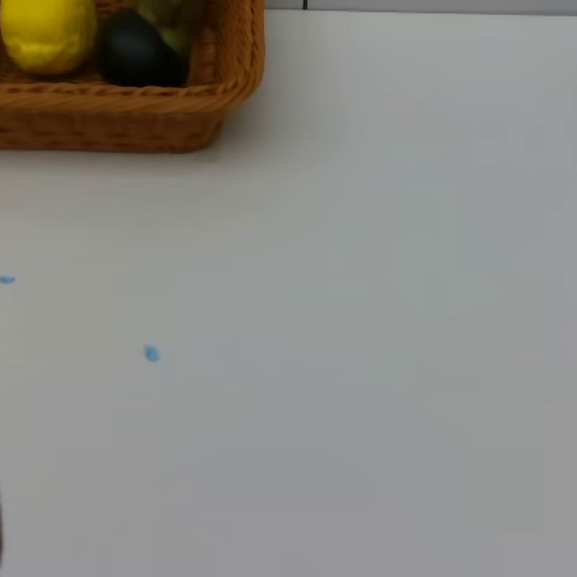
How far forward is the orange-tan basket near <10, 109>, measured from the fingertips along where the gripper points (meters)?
~0.382 m

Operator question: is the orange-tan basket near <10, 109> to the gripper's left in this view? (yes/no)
Yes

